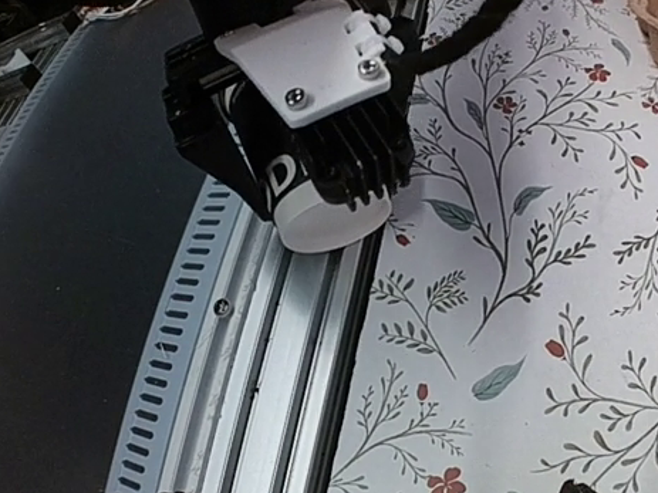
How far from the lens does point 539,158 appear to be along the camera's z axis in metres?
0.272

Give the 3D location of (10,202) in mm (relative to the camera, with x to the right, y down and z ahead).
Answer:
(-332, -49, 431)

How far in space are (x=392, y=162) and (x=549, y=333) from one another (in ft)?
0.448

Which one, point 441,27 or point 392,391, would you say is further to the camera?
point 441,27

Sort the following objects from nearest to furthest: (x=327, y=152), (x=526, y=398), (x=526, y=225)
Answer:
(x=327, y=152)
(x=526, y=398)
(x=526, y=225)

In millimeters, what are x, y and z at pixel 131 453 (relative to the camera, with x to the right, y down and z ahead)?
(-121, 123, 258)

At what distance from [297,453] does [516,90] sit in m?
0.267

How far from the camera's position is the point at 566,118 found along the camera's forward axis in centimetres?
28.0

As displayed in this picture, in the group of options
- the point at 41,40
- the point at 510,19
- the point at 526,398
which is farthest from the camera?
the point at 41,40

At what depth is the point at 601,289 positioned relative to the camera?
223 mm

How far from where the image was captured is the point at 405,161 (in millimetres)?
149

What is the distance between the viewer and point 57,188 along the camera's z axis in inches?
16.07

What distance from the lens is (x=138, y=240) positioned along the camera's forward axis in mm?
337

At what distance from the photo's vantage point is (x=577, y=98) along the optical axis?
11.23 inches

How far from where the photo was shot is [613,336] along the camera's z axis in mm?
210

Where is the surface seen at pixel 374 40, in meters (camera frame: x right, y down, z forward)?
(0.014, -0.070, 0.153)

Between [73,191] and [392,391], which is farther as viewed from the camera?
[73,191]

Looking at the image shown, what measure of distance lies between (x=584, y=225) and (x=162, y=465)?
27.5 centimetres

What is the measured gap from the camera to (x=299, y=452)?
23.2cm

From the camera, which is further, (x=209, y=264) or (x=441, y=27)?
(x=441, y=27)

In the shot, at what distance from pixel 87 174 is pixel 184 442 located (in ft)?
0.879

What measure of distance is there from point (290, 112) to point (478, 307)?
149mm

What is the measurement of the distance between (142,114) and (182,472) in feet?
1.028
